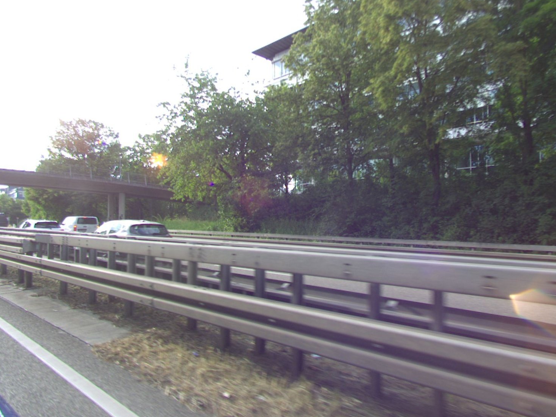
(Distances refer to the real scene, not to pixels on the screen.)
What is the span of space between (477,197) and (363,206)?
5.25 metres

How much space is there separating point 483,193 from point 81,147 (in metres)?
45.4

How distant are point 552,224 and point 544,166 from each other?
2045 millimetres

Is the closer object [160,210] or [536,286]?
[536,286]

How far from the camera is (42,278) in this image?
9242mm

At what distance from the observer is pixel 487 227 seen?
47.3ft

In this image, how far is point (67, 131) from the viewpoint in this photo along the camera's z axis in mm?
47082

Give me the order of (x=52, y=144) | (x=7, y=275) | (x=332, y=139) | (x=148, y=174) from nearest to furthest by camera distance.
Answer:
1. (x=7, y=275)
2. (x=332, y=139)
3. (x=52, y=144)
4. (x=148, y=174)

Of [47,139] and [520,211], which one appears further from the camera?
[47,139]

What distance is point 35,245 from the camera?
7904 millimetres

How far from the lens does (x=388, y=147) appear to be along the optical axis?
16.0 meters

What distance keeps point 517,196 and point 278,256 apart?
983cm

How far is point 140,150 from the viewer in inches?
1990

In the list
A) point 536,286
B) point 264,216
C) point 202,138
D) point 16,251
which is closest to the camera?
point 16,251

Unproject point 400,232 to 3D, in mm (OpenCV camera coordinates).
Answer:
(5632, 1077, 17210)

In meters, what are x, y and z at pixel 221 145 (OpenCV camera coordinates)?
(-2.94, -3.22, 20.03)

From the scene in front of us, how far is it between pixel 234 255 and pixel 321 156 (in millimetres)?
6180

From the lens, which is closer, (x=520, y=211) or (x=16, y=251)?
(x=16, y=251)

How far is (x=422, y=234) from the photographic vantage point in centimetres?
1656

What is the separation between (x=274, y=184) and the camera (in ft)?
67.7

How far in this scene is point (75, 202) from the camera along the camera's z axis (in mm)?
46757

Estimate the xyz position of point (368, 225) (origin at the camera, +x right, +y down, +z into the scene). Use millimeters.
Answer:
(4524, 818, 18668)

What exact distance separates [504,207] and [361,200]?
722 centimetres
